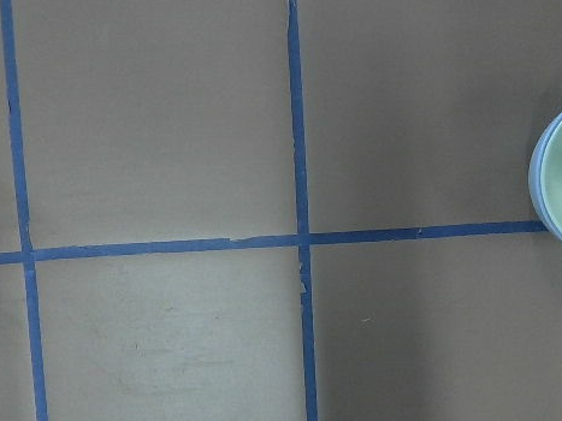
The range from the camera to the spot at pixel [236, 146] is 484 millimeters.
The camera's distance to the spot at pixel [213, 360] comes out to 489 millimeters.
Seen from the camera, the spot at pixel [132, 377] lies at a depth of 490 millimeters.
